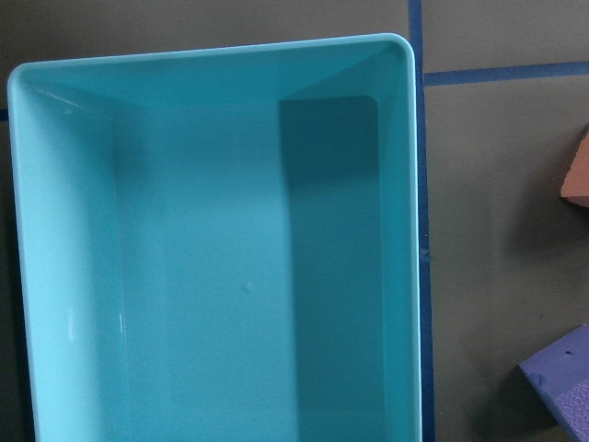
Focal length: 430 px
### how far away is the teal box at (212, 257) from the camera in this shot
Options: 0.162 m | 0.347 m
0.347 m

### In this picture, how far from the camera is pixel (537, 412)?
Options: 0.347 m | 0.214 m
0.347 m

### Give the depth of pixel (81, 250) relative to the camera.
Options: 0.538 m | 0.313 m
0.313 m

